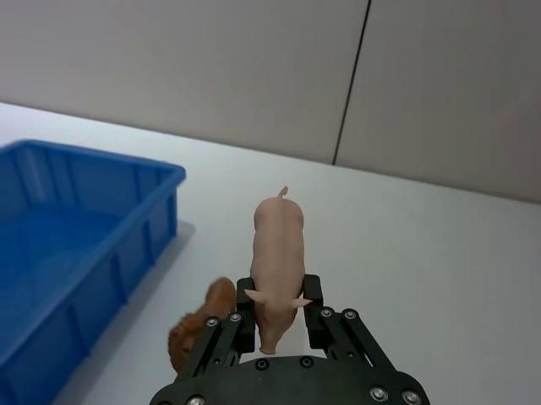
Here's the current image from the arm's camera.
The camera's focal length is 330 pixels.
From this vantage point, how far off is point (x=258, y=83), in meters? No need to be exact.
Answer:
0.53
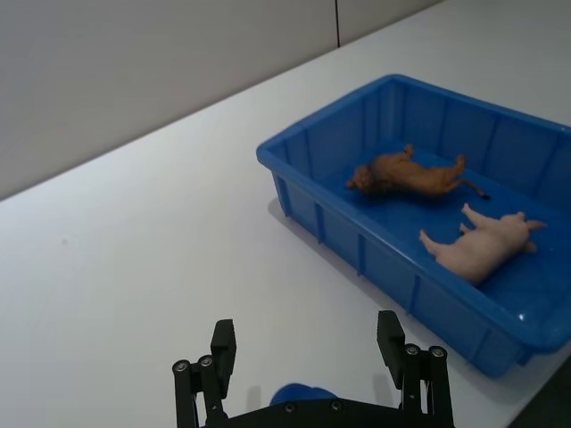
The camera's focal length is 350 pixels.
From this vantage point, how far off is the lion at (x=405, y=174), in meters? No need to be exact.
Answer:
0.30
